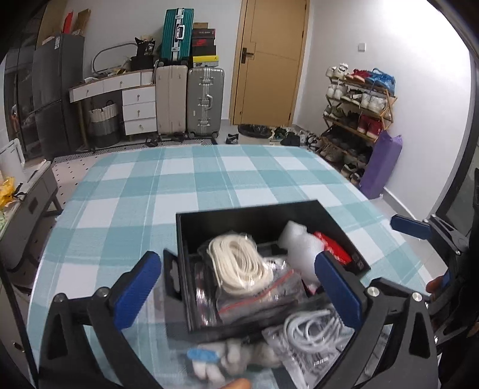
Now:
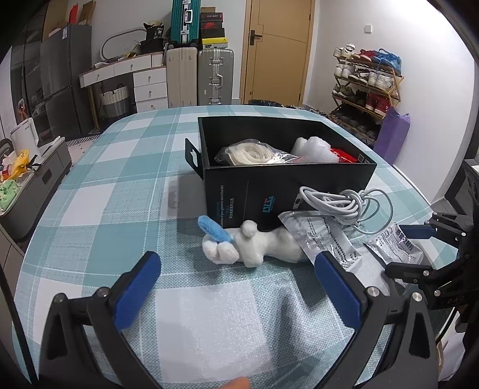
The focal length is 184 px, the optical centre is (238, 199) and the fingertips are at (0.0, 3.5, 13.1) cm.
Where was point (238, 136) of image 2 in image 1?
[222, 227]
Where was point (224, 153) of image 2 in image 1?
[207, 254]
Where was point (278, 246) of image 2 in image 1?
[260, 359]
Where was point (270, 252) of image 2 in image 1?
[253, 362]
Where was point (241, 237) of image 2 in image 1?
[226, 363]
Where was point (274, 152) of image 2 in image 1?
[262, 257]
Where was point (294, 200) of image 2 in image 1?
[280, 315]
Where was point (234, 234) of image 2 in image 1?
[220, 355]
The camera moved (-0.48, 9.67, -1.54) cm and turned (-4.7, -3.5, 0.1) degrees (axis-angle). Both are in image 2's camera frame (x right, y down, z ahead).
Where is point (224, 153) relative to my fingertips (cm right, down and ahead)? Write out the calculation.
Same point in image 1: (207, 254)
Lens distortion: small
With the camera's turn undone = (207, 254) rotated by (4.7, 3.5, -0.1) degrees = (219, 238)
Parallax in y = 238 - 153 = 85 px
Pixels from centre = 238 - 199 = 39 px
Depth = (focal length * move down - pixels from centre * move ahead) / parallax = (184 * 9.67 - 39 * (-1.54)) / 85 = (1779.28 - (-60.06)) / 85 = 1839.34 / 85 = 21.6 cm
Right of the camera = (x - centre x) * depth / focal length = (224 - 238) * 21.6 / 184 = -1.6 cm
Down from the camera = (y - centre y) * depth / focal length = (153 - 199) * 21.6 / 184 = -5.4 cm
From the fingertips = (right, down, depth) - fingertips = (-1.6, -5.4, 21.6) - (0.0, 3.5, 13.1) = (-1.6, -8.9, 8.5) cm
Between the fingers? no
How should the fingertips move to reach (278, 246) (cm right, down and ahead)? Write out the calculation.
Same point in image 1: (260, 359)
Lens distortion: too large to triangulate
Depth by eye ≈ 14.2 cm
Right of the camera ≈ 3.2 cm
Down from the camera ≈ 3.8 cm
From the fingertips = (right, down, depth) - fingertips = (3.2, 3.8, 14.2) - (0.0, 3.5, 13.1) = (3.2, 0.3, 1.1) cm
Between the fingers? maybe
